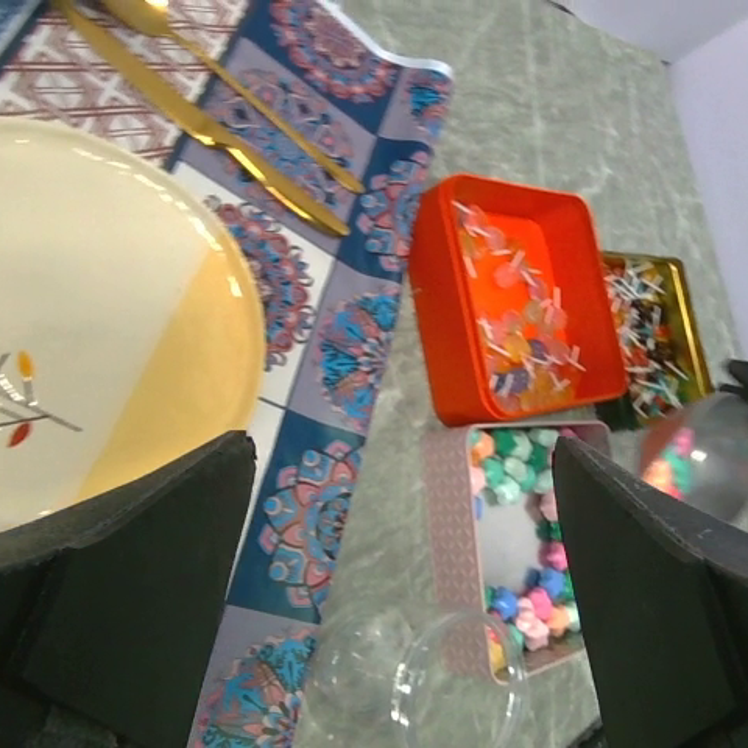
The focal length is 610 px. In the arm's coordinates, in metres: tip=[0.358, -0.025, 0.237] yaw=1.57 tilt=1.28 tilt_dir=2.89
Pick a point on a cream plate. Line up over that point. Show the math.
Cream plate: pixel (97, 343)
Going straight down, the gripper lands at: (146, 510)
Gap right in the picture: about -0.037 m
Gap up in the picture: about 0.081 m
Picture right, in the arm's axes = (cos(yaw), sin(yaw)) = (cos(1.57), sin(1.57)) = (0.001, 1.000)
Picture up, in the arm's axes = (-sin(yaw), cos(yaw)) = (-1.000, 0.001)
Move = gap right * picture right + gap up * picture up = -0.037 * (0.001, 1.000) + 0.081 * (-1.000, 0.001) = (-0.081, -0.037) m
New position = tip + move = (0.358, -0.025) + (-0.081, -0.037) = (0.277, -0.062) m
Distance to move = sqrt((-0.081)^2 + (-0.037)^2) = 0.089 m
Lined up already (within 0.02 m)? 0.089 >= 0.02, so no
